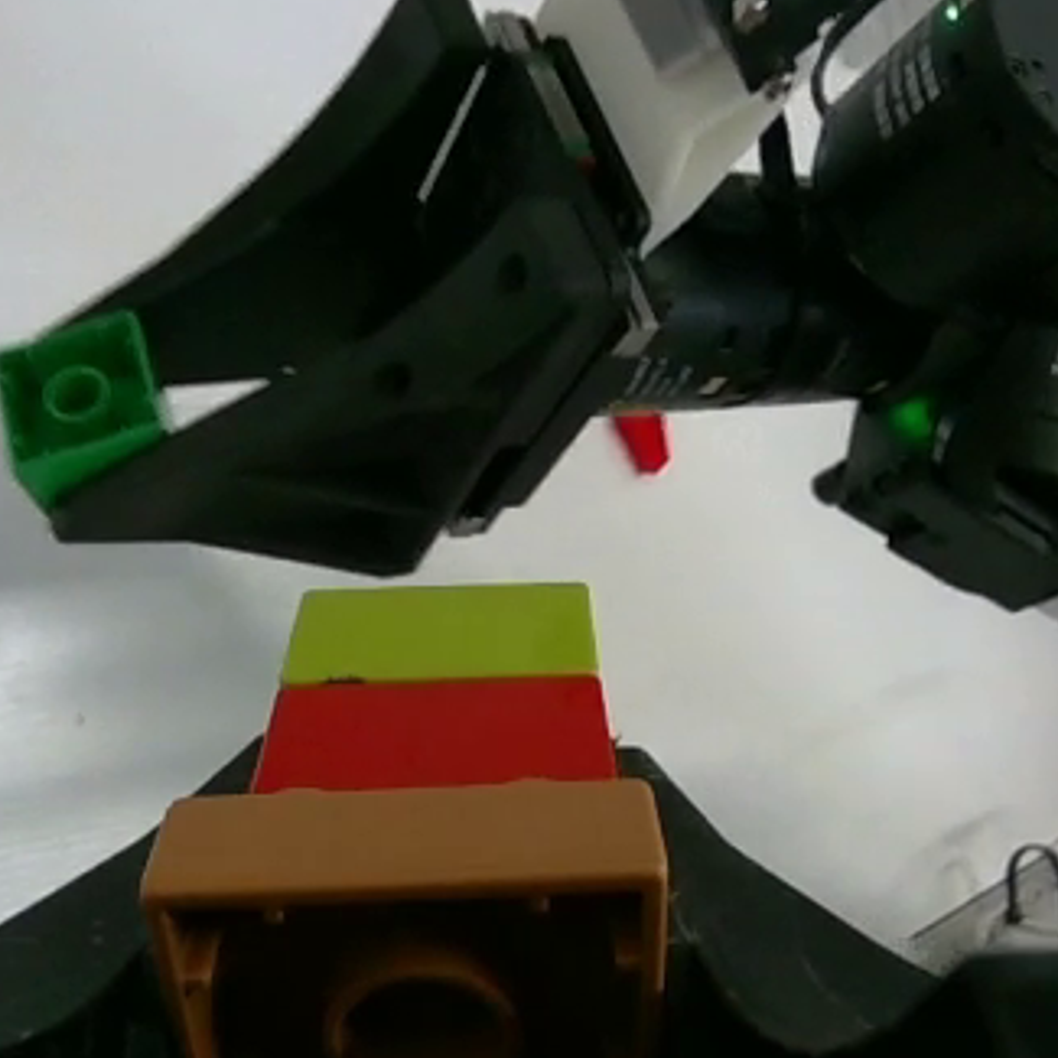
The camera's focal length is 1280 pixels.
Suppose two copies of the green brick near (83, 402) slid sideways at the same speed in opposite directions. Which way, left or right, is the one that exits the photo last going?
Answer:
Right
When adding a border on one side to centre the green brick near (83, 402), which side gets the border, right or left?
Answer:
Left
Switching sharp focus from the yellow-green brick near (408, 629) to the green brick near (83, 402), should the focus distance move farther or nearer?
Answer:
Farther
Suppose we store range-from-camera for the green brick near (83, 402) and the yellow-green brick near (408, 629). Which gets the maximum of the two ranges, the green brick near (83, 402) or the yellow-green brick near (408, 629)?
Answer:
The green brick
